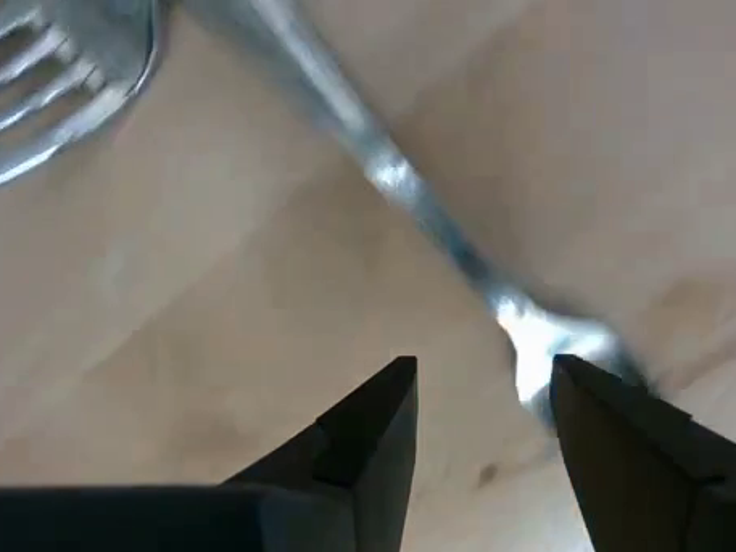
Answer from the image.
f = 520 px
Which direction, left or right, must x grow across the image so that the utensil seen at (264, 24) gets a smaller x than the silver fork seen at (99, 34)?
A. left
B. right
-> A. left
Starting your eye at the silver fork seen at (99, 34) in the image and moving it to the utensil seen at (264, 24), does your gaze move left or right?
A. left
B. right
-> B. right
